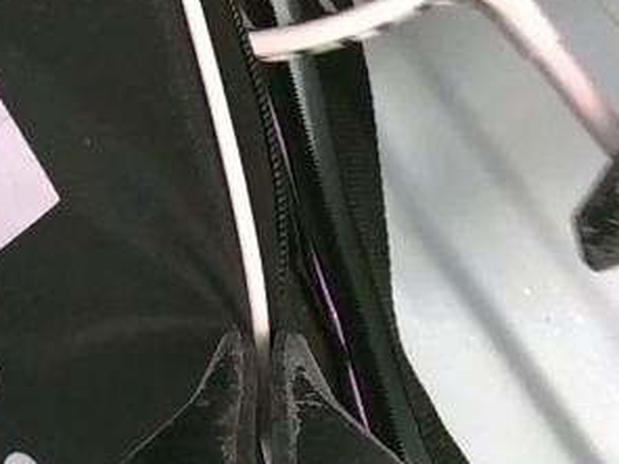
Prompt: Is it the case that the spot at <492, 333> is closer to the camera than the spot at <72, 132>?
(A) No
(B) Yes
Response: A

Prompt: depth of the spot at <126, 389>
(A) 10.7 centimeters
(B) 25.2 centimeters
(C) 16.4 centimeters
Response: C

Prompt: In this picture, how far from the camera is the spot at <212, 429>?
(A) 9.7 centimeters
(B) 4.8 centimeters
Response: A

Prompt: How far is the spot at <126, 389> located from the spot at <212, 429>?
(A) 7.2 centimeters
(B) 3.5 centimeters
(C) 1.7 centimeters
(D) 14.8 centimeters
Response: A

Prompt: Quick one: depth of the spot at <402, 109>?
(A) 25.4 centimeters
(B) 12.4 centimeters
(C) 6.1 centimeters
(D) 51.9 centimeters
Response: A

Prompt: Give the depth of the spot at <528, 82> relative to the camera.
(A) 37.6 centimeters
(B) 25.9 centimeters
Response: B

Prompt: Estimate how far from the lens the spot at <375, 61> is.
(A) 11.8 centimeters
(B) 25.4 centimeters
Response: B

